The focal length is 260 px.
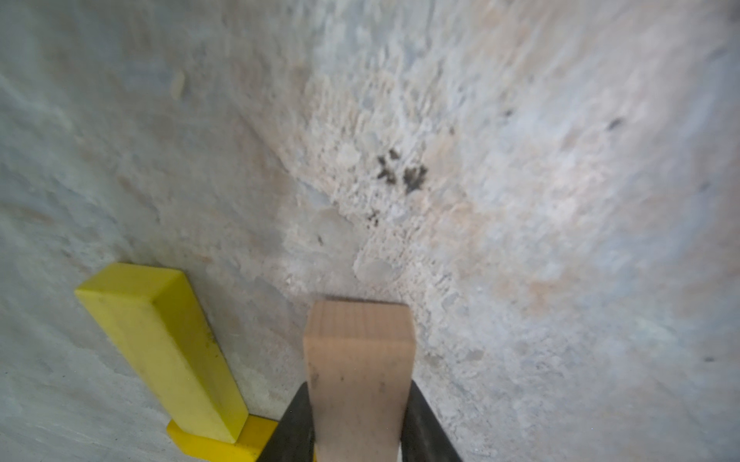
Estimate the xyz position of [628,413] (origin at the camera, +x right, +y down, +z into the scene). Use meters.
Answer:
(0.091, 0.054, 0.087)

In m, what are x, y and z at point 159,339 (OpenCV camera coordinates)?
(-0.064, 0.029, 0.083)

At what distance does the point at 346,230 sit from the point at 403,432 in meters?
0.07

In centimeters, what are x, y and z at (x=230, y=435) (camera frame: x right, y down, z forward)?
(-5.8, 8.1, 11.6)

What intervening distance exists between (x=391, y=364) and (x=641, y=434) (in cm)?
10.1

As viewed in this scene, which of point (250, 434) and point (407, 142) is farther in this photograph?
point (250, 434)

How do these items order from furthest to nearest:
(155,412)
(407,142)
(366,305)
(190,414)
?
(155,412) → (190,414) → (366,305) → (407,142)

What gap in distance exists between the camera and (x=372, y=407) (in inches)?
2.99

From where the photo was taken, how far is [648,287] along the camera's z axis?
0.06 m

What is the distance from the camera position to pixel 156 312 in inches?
3.01

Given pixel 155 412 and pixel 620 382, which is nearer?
pixel 620 382

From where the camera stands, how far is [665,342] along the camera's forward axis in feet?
0.23

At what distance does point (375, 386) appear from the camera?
0.07m

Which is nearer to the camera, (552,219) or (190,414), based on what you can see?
(552,219)

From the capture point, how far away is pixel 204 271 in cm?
8.2

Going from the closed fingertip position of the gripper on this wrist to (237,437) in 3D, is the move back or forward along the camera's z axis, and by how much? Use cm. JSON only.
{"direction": "forward", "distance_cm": 2.6}

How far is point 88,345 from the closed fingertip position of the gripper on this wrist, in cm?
13.0

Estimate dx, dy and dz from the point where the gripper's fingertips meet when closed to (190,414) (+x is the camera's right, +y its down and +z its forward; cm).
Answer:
(-7.2, 1.8, 1.4)

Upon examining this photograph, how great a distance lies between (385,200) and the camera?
6.1 centimetres

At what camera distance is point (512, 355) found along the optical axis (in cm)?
8.1

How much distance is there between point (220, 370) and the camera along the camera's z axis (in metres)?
0.10

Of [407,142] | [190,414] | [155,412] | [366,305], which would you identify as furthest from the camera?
[155,412]

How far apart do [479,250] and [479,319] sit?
23 millimetres

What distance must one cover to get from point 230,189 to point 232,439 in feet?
0.38

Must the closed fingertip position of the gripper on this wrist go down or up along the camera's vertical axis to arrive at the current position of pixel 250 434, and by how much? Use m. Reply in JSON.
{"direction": "down", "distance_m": 0.036}

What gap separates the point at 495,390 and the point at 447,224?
67mm

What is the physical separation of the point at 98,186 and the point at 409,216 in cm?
8.4
